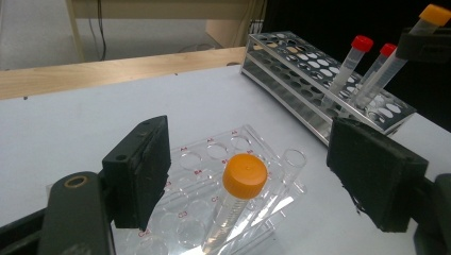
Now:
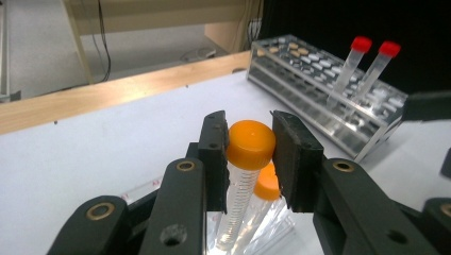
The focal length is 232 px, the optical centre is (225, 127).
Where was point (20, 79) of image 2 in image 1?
[10, 57]
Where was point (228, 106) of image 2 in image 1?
[217, 99]
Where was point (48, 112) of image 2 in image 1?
[21, 87]
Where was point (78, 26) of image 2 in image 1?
[74, 8]
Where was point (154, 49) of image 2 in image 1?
[153, 40]
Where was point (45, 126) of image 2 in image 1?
[12, 101]
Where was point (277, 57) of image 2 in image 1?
[273, 52]
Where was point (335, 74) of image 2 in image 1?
[333, 74]
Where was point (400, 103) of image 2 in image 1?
[398, 109]
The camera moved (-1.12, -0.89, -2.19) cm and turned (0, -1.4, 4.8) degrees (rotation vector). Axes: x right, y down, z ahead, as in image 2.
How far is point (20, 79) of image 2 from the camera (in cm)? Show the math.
In image 1: (10, 57)
Lens distortion: small
With the camera's turn undone = (10, 57) rotated by (0, 1.4, -4.8) degrees = (15, 76)
Disparity in x = 15 − 20 = -5 px, too small to triangulate
Depth ≈ 147.9 cm
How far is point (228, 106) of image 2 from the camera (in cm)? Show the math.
In image 1: (217, 99)
Lens distortion: small
With the camera's turn undone = (217, 99) rotated by (0, 1.4, -4.8) degrees = (220, 100)
Disparity in x = 220 − 228 = -8 px, too small to triangulate
Depth ≈ 37.8 cm
